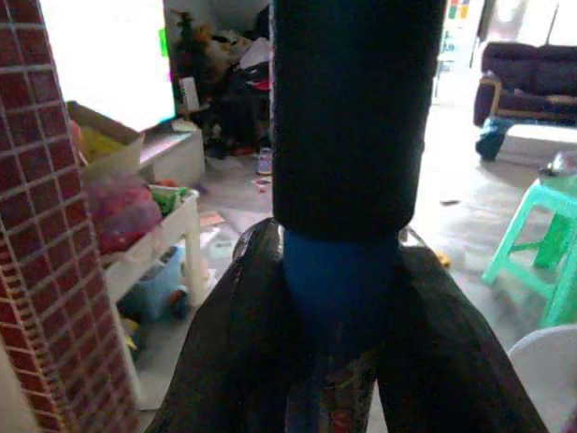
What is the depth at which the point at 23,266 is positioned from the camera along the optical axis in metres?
0.525

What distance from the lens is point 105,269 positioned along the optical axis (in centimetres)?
80.0

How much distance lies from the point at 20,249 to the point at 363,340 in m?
0.585

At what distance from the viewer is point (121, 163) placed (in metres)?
0.999

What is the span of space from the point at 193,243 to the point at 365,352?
1141mm

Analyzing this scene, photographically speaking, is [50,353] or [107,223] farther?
[107,223]

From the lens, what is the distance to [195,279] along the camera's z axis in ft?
3.994

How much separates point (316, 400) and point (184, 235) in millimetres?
1108

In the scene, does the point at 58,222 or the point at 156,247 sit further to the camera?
the point at 156,247

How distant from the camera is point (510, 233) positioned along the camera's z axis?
128.6 centimetres

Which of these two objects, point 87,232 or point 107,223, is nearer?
point 87,232

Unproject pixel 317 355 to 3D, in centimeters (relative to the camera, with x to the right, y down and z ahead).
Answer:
(0.5, 2.6, 7.2)

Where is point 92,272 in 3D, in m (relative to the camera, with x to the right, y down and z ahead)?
(-0.347, 0.099, 0.671)

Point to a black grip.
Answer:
(346, 105)

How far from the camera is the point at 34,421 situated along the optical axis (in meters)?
0.670

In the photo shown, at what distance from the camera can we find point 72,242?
61.2 centimetres

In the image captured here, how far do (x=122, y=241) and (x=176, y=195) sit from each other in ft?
0.758

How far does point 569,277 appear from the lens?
1.092 m
